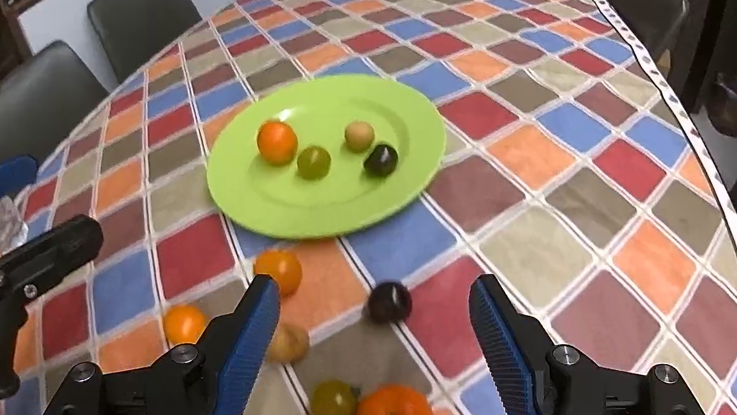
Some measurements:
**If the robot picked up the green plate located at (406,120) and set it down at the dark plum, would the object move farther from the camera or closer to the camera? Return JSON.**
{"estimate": "closer"}

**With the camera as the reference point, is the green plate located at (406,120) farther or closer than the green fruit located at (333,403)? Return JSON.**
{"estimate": "farther"}

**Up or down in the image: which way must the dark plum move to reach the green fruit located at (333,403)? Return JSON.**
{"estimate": "down"}

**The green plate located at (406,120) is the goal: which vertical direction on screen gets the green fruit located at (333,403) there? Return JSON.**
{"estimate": "up"}

